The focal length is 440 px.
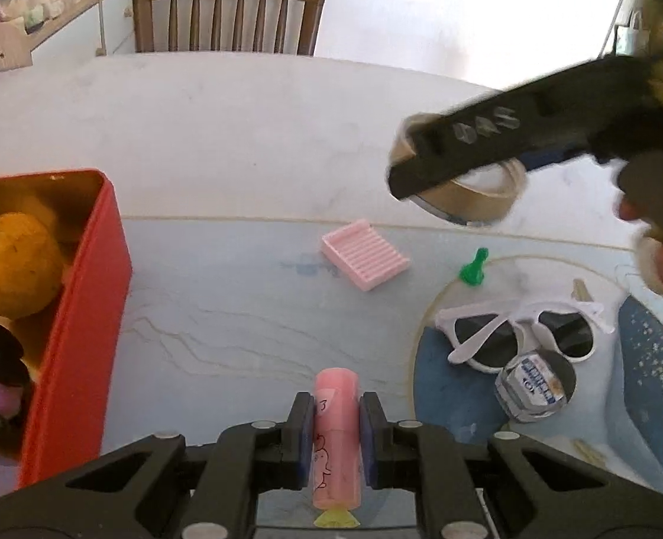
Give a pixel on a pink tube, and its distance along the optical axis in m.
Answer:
(336,424), 0.140 m

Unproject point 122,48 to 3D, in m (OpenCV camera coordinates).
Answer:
(-0.459, -0.494, 0.816)

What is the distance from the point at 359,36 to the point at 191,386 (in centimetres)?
109.8

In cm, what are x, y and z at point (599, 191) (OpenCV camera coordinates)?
(27.5, -8.5, 39.2)

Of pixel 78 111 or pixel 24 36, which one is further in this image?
pixel 24 36

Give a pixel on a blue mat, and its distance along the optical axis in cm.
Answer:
[447, 389], 21.6 cm

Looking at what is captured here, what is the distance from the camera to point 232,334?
22.3 centimetres

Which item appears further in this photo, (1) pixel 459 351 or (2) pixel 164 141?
(2) pixel 164 141

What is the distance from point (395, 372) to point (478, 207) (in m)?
0.092

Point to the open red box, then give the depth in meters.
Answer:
(104,318), 0.191 meters

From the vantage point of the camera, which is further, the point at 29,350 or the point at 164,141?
the point at 164,141

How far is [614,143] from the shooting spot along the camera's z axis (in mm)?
129

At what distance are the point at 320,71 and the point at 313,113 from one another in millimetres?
103

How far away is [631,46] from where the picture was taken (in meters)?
2.158

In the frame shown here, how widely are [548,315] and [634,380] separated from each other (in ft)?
0.262

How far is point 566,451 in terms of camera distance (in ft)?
0.648

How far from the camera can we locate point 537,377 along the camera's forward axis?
0.684 feet

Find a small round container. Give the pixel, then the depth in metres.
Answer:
(536, 386), 0.204 metres

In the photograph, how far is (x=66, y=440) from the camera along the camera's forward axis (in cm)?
13.4

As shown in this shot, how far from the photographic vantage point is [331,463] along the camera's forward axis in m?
0.130

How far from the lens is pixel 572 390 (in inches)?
8.29

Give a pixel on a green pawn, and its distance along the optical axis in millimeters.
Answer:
[475,265], 268 millimeters

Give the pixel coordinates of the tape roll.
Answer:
(482, 191)
